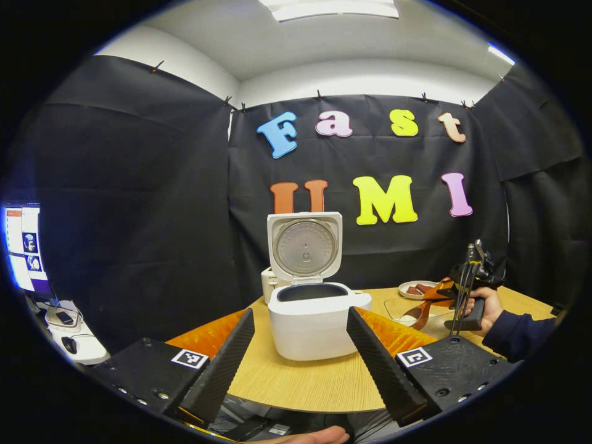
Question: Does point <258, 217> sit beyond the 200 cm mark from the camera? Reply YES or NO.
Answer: NO

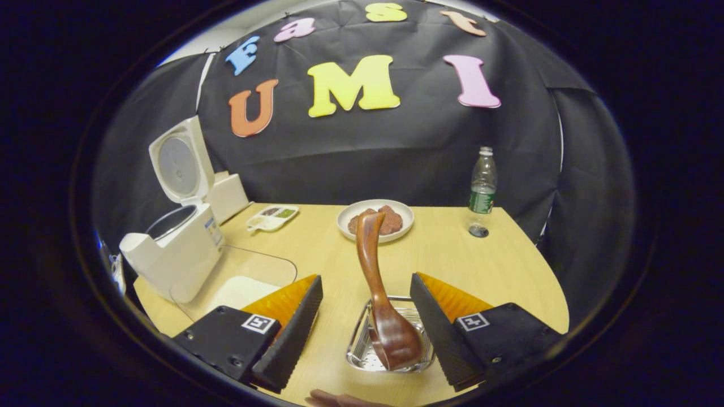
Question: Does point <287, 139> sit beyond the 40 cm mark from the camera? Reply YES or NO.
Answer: YES

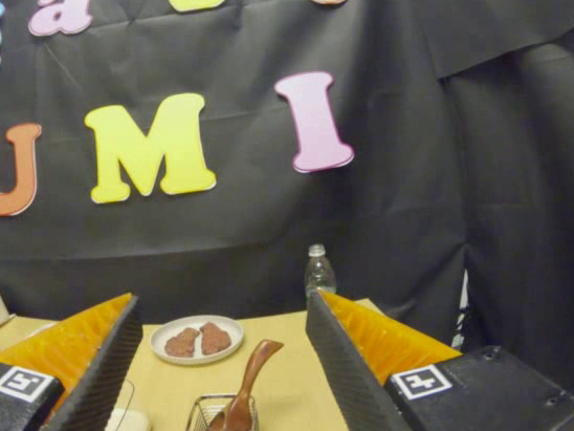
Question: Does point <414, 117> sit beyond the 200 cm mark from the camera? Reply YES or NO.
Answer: NO

